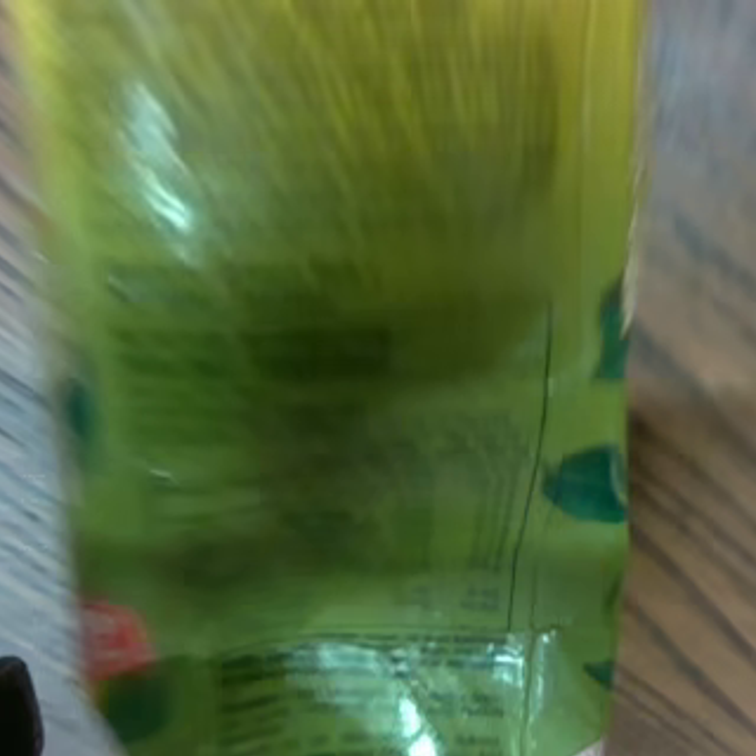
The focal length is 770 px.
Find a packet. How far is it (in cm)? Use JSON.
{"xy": [334, 166], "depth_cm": 9.7}
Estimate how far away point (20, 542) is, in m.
0.122
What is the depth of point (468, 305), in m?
0.105
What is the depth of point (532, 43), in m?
0.093
